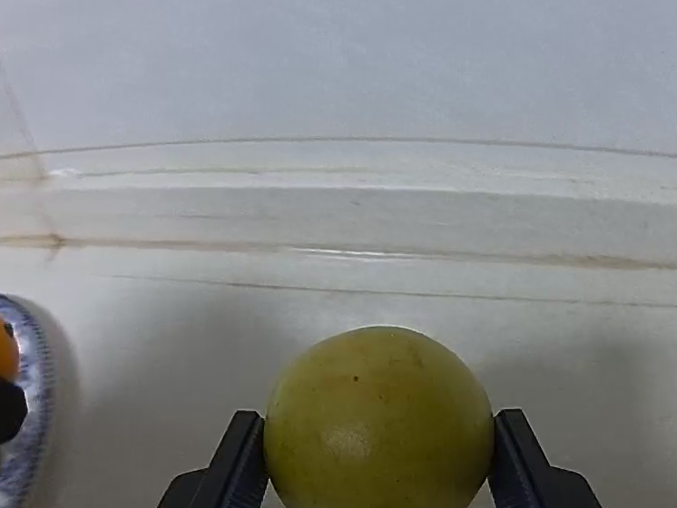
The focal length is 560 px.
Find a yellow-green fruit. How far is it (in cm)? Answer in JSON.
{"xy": [377, 427], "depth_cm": 9.6}
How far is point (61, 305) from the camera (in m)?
0.294
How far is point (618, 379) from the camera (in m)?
0.233
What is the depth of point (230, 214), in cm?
30.0
